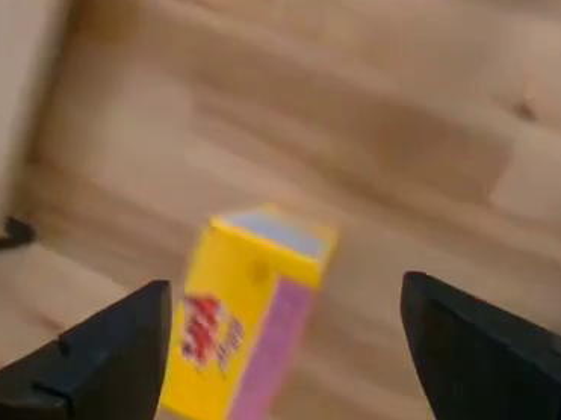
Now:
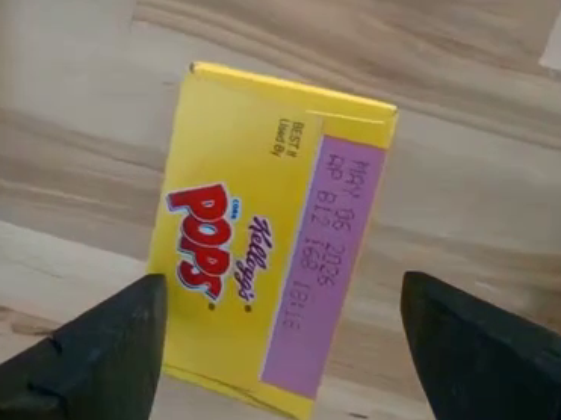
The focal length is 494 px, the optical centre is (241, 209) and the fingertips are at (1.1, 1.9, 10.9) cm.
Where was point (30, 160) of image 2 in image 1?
[100, 220]
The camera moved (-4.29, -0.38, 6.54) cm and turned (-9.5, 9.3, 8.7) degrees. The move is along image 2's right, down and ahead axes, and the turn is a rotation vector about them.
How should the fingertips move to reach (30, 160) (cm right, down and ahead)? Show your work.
In image 1: (100, 220)
Lens distortion: small
With the camera's turn undone = (100, 220) rotated by (9.5, -9.3, -8.7) degrees = (4, 165)
Disparity in x = 4 - 30 = -26 px
Pixels from centre = 4 - 241 = -237 px
Depth = (focal length * move right - pixels from centre * move ahead) / disparity = (494 * (-4.29) - (-237) * 6.54) / (-26) = (-2119.26 - (-1549.98)) / (-26) = -569.28 / (-26) = 21.9 cm
Right of the camera = (x - centre x) * depth / focal length = (30 - 241) * 21.9 / 494 = -9.4 cm
Down from the camera = (y - centre y) * depth / focal length = (160 - 209) * 21.9 / 494 = -2.2 cm
Offset = (right, down, depth) - fingertips = (-9.4, -2.2, 21.9) - (1.1, 1.9, 10.9) = (-10.5, -4.1, 11.0) cm
Between the fingers? no
